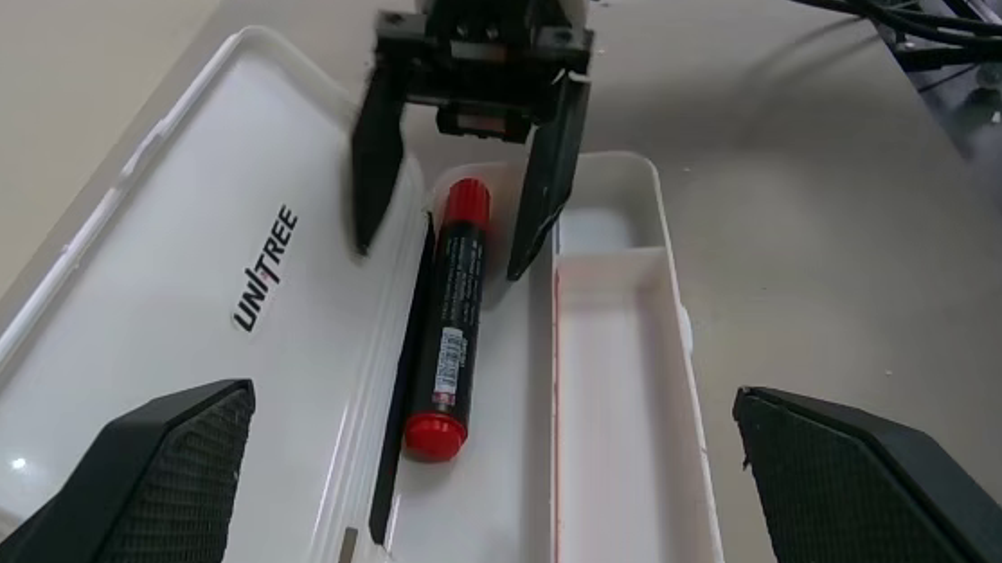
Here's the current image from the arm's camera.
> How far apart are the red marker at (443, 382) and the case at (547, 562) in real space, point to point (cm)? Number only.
6.5
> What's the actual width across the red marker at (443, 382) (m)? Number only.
0.017
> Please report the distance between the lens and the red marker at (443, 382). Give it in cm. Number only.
22.3
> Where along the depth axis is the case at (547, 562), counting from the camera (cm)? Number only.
18.8
